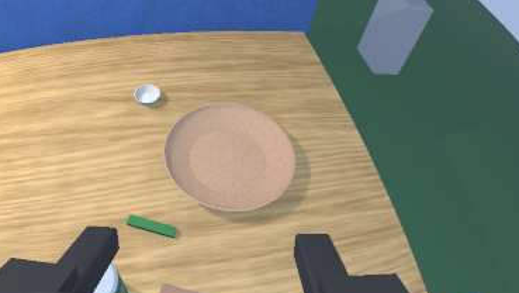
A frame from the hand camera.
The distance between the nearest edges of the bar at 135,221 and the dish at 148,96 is 23.2 cm.
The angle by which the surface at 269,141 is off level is 24°.
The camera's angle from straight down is 40°.
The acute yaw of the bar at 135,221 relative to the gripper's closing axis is 11°.
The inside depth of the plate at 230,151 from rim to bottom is 2.5 cm.
